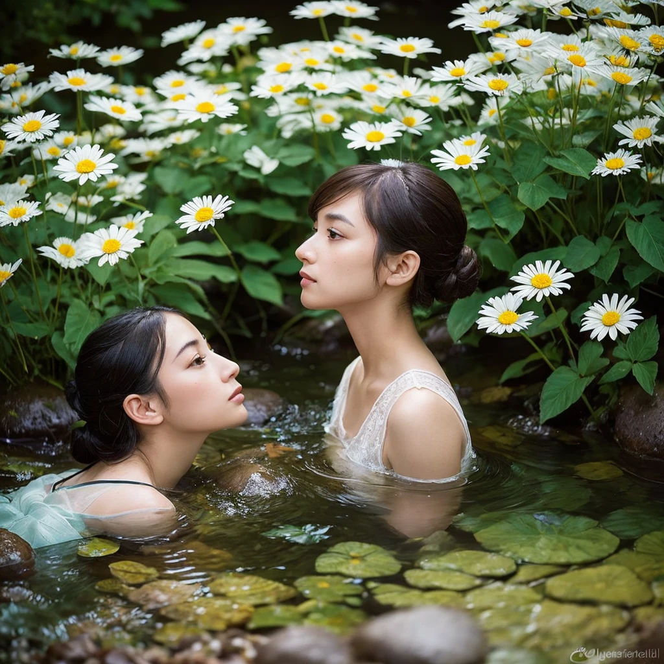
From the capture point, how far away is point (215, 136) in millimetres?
4680

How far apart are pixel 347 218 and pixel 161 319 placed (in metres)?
0.73

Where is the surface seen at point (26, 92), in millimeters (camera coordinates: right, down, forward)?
(-1332, -1044, 3713)

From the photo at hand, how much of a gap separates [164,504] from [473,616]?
108cm

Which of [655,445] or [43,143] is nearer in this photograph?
[655,445]

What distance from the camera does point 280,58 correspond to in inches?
177

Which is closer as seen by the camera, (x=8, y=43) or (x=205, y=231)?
(x=205, y=231)

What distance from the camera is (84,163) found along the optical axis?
10.8 feet

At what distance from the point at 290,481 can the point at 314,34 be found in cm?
709

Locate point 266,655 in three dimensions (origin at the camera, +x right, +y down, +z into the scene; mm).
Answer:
(-157, 774, 2035)

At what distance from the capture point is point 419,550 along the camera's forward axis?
2576 millimetres

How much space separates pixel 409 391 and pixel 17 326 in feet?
5.60

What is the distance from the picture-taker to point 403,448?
2.91m

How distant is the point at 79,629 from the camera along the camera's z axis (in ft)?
7.22

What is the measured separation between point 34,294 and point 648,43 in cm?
268

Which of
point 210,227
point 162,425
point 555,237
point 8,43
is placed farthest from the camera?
point 8,43

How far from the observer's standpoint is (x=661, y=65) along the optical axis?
4.42 meters

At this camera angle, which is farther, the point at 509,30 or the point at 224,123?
the point at 224,123

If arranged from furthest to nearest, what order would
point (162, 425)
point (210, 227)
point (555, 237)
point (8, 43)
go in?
1. point (8, 43)
2. point (210, 227)
3. point (555, 237)
4. point (162, 425)

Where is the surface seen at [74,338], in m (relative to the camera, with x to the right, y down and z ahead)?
(-1.04, 0.02, 3.44)

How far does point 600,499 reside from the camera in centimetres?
293

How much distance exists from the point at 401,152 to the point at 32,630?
2341mm

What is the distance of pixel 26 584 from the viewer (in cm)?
243
